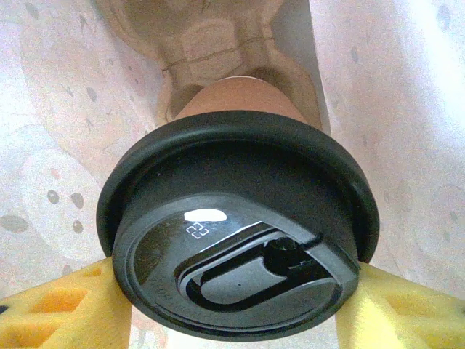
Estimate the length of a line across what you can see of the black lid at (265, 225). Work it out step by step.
Actual span ≈ 8.5 cm
Endpoints: (97, 225), (378, 225)
Span in the image = 378 − 97 = 281 px
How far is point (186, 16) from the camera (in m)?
0.16
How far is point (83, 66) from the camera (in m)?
0.14
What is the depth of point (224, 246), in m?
0.07
